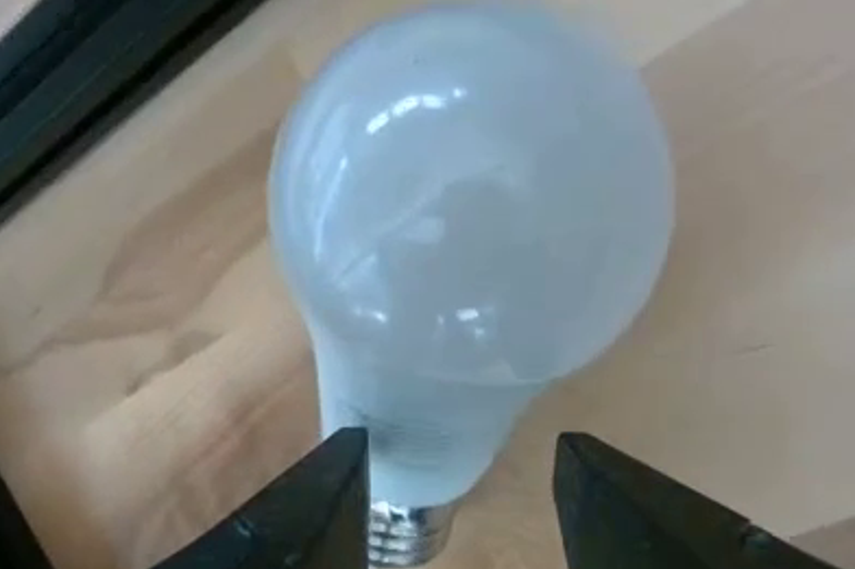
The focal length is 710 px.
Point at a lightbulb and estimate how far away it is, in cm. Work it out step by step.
Position in the image: (470, 229)
Endpoints: (304, 317), (671, 221)
Span in the image = √((671 - 304)² + (317 - 221)²) = 379 px
True span ≈ 5.2 cm
Depth = focal length × true span / span in the image = 710 × 5.2 / 379 = 9.7 cm
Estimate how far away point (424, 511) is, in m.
0.126
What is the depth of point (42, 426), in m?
0.172
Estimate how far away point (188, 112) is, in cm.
14.2
